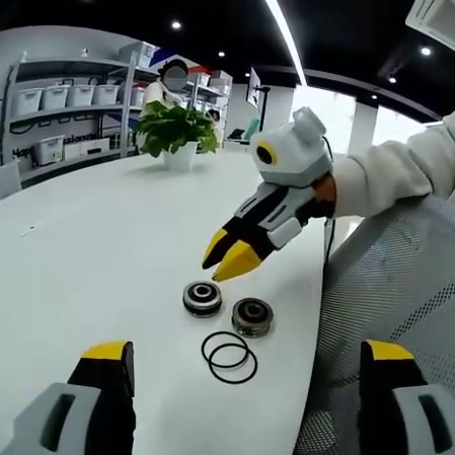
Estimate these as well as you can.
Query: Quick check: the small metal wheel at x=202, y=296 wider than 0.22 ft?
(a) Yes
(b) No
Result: (b)
